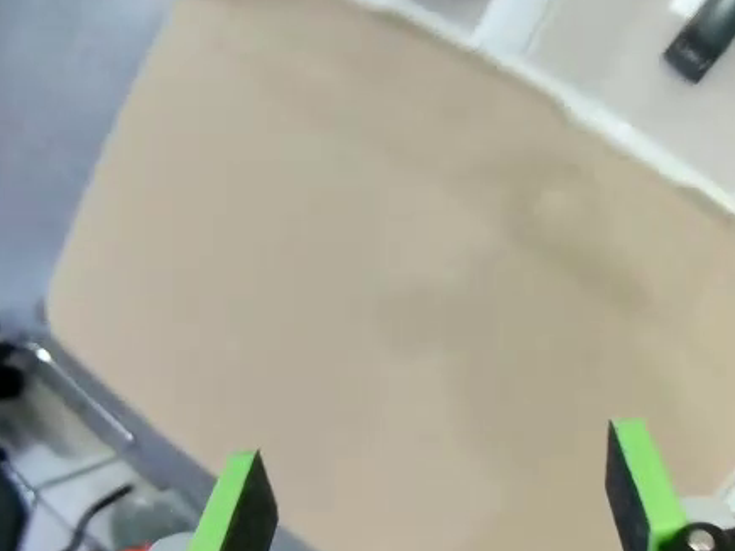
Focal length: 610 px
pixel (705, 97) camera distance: 37.4 centimeters
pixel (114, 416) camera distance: 172.3 centimeters
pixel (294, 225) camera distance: 47.7 centimeters
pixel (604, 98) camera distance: 39.6 centimeters
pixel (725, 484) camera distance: 39.8 centimeters
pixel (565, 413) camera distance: 43.2 centimeters
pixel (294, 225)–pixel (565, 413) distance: 25.2 centimeters
